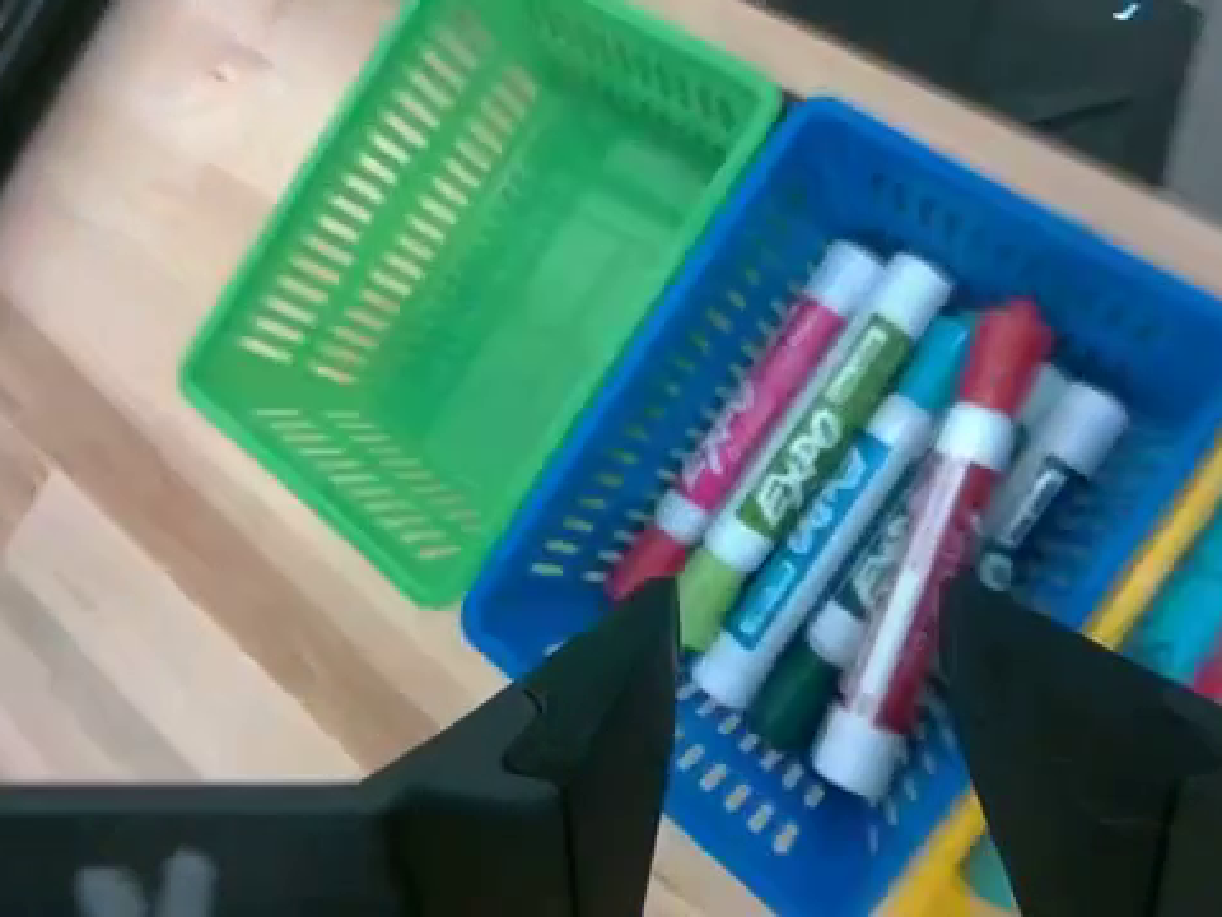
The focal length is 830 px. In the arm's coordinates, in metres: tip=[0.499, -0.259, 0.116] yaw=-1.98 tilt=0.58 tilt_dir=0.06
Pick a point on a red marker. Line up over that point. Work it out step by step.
Red marker: pixel (869, 717)
Spot straight below the gripper: (882, 597)
Gap right in the image ≈ -0.003 m
Gap up in the image ≈ -0.026 m
Image right, in the arm's axes = (cos(yaw), sin(yaw)) = (cos(-1.98), sin(-1.98)) = (-0.398, -0.917)
Image up, in the arm's axes = (-sin(yaw), cos(yaw)) = (0.917, -0.398)
Move = gap right × image right + gap up × image up = -0.003 × (-0.398, -0.917) + (-0.026) × (0.917, -0.398) = (-0.023, 0.013) m
Goal = tip + move = (0.499, -0.259) + (-0.023, 0.013) = (0.476, -0.246) m
Length of the move = √((-0.023)² + 0.013²) = 0.026 m
Lined up before the move (within 0.02 m)? 0.026 ≥ 0.02, so no
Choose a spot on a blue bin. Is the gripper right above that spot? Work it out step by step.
Blue bin: pixel (846, 179)
Spot straight below the gripper: (882, 597)
Gap right in the image ≈ -0.005 m
Gap up in the image ≈ 0.102 m
Image right, in the arm's axes = (cos(yaw), sin(yaw)) = (cos(-1.98), sin(-1.98)) = (-0.398, -0.917)
Image up, in the arm's axes = (-sin(yaw), cos(yaw)) = (0.917, -0.398)
Move = gap right × image right + gap up × image up = -0.005 × (-0.398, -0.917) + 0.102 × (0.917, -0.398) = (0.096, -0.036) m
Goal = tip + move = (0.499, -0.259) + (0.096, -0.036) = (0.595, -0.295) m
Length of the move = √(0.096² + (-0.036)²) = 0.103 m
Lined up (within 0.02 m)? 0.103 ≥ 0.02, so no
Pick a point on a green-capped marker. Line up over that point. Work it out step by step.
Green-capped marker: pixel (757, 520)
Spot straight below the gripper: (882, 597)
Gap right in the image ≈ -0.033 m
Gap up in the image ≈ 0.020 m
Image right, in the arm's axes = (cos(yaw), sin(yaw)) = (cos(-1.98), sin(-1.98)) = (-0.398, -0.917)
Image up, in the arm's axes = (-sin(yaw), cos(yaw)) = (0.917, -0.398)
Move = gap right × image right + gap up × image up = -0.033 × (-0.398, -0.917) + 0.020 × (0.917, -0.398) = (0.031, 0.022) m
Goal = tip + move = (0.499, -0.259) + (0.031, 0.022) = (0.530, -0.237) m
Length of the move = √(0.031² + 0.022²) = 0.038 m
Lined up before the move (within 0.02 m)? 0.038 ≥ 0.02, so no
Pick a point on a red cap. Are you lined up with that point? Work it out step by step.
Red cap: pixel (1011, 347)
Spot straight below the gripper: (882, 597)
Gap right in the image ≈ 0.032 m
Gap up in the image ≈ 0.057 m
Image right, in the arm's axes = (cos(yaw), sin(yaw)) = (cos(-1.98), sin(-1.98)) = (-0.398, -0.917)
Image up, in the arm's axes = (-sin(yaw), cos(yaw)) = (0.917, -0.398)
Move = gap right × image right + gap up × image up = 0.032 × (-0.398, -0.917) + 0.057 × (0.917, -0.398) = (0.040, -0.052) m
Goal = tip + move = (0.499, -0.259) + (0.040, -0.052) = (0.539, -0.311) m
Length of the move = √(0.040² + (-0.052)²) = 0.066 m
Lined up (within 0.02 m)? 0.066 ≥ 0.02, so no
